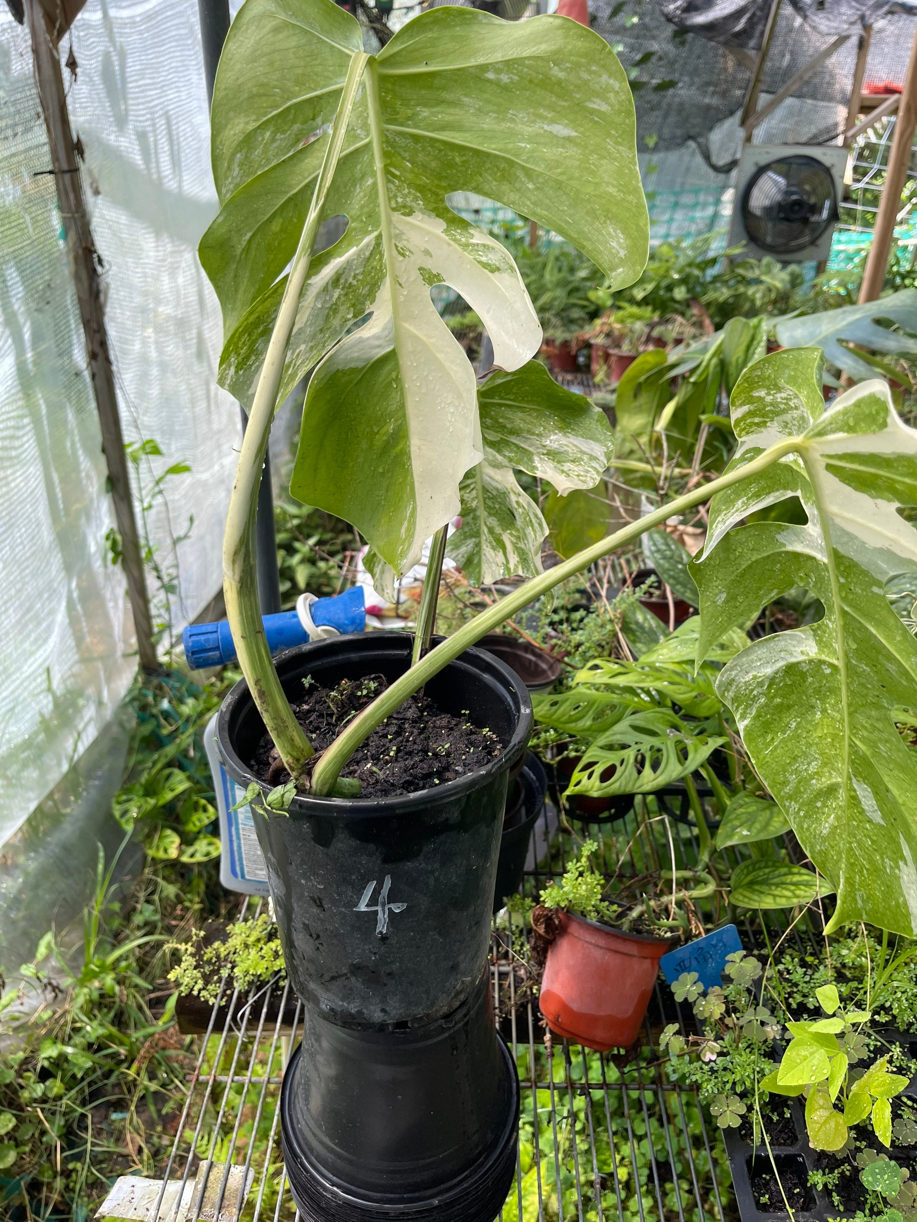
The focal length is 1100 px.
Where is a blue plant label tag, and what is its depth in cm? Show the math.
Pixel: (703, 957)
Opposite edges: (664, 975), (740, 939)
Size in pixels = √((740 − 664)² + (975 − 939)²) = 84 px
Actual size ≈ 6.0 cm
Depth = focal length × actual size ÷ size in pixels = 1100 × 6.0 ÷ 84 = 78.6 cm
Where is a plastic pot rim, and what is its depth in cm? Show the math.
Pixel: (405, 798)
Opposite edges: (221, 754), (530, 730)
Size in pixels = √((530 − 221)² + (754 − 730)²) = 310 px
Actual size ≈ 15.8 cm
Depth = focal length × actual size ÷ size in pixels = 1100 × 15.8 ÷ 310 = 56.1 cm
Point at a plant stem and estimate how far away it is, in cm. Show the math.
Pixel: (252, 475)
Opposite edges: (291, 774), (355, 55)
Size in pixels = √((355 − 291)² + (774 − 55)²) = 722 px
Actual size ≈ 35.5 cm
Depth = focal length × actual size ÷ size in pixels = 1100 × 35.5 ÷ 722 = 54.1 cm
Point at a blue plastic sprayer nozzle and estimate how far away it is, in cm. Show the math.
Pixel: (278, 627)
Opposite edges: (185, 651), (363, 607)
Size in pixels = √((363 − 185)² + (651 − 607)²) = 183 px
Actual size ≈ 13.0 cm
Depth = focal length × actual size ÷ size in pixels = 1100 × 13.0 ÷ 183 = 78.1 cm
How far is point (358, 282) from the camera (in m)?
0.577
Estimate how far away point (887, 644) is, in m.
0.591
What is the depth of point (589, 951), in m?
0.785
